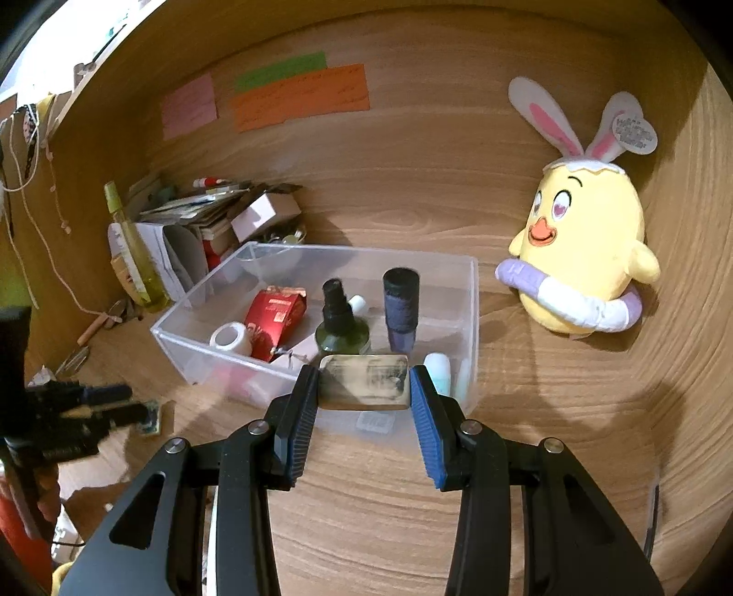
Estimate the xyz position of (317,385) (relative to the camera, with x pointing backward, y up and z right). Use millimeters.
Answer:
(-114, -34, -18)

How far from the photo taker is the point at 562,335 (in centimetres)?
24.7

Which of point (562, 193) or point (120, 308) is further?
point (120, 308)

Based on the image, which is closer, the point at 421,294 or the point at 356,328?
the point at 356,328

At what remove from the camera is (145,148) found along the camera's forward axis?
38.3cm

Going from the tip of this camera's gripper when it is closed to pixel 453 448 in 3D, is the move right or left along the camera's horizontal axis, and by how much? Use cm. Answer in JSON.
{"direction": "right", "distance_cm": 2.4}

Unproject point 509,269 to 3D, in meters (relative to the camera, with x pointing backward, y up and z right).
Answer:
(-0.235, 0.032, 0.137)

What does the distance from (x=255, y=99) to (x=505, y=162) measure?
345 millimetres

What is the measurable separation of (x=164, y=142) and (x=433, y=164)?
0.48m

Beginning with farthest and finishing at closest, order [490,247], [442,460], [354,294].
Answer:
[490,247] → [354,294] → [442,460]

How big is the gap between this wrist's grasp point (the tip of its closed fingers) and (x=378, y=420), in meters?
0.05

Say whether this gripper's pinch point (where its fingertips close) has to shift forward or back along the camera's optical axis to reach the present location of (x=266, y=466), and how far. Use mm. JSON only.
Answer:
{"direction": "back", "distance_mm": 65}

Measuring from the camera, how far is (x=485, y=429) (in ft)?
0.24

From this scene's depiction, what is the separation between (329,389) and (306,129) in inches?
13.46

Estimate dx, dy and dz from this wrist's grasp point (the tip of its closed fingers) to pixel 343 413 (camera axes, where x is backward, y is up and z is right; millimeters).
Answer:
(-46, -34, -12)

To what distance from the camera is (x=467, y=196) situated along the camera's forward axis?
1.051 ft

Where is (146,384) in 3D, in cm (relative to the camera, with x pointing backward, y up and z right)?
(-25.0, -9.3, -24.9)

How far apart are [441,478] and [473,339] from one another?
11.7 centimetres

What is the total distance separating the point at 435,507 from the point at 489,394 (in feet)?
0.34

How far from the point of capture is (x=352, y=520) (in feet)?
0.48

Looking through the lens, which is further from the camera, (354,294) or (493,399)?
(354,294)

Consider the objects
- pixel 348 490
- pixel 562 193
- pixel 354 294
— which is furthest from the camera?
pixel 354 294

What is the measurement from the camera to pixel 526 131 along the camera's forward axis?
0.800 feet

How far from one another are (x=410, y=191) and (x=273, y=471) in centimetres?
34.6

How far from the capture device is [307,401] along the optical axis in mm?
91

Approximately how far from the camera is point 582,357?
0.22 metres

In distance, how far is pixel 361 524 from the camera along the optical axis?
0.14m
